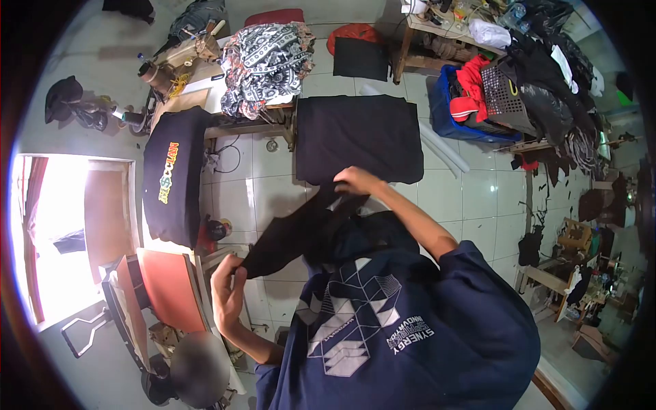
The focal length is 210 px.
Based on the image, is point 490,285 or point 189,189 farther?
point 189,189

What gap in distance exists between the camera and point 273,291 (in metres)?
1.579

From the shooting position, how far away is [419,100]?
1411mm

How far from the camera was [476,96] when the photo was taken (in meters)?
0.841

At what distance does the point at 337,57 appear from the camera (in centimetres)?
139.8

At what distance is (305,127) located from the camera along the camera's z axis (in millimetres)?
924

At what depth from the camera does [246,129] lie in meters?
1.205

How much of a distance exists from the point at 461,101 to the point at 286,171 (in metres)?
1.271

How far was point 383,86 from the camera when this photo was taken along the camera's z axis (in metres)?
1.370

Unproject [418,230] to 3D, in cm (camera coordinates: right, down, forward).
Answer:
(18.9, 5.7, 44.4)

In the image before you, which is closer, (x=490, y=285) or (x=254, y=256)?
(x=490, y=285)

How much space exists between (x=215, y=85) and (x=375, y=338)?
1.098 meters

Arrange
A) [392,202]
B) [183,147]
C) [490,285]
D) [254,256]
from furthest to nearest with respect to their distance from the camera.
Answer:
[183,147], [392,202], [254,256], [490,285]

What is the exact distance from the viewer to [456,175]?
4.724ft

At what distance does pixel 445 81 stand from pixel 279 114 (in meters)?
1.074

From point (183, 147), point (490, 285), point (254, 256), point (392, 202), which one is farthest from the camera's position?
point (183, 147)

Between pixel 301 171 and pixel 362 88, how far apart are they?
0.906 meters

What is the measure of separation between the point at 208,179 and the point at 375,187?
1.522 meters

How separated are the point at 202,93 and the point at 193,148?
0.301 metres

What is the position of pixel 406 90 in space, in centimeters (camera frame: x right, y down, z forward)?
(56.7, -91.8, 141.6)

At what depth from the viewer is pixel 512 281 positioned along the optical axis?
1563 mm

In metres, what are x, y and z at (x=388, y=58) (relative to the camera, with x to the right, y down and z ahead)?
(0.436, -1.208, 1.371)
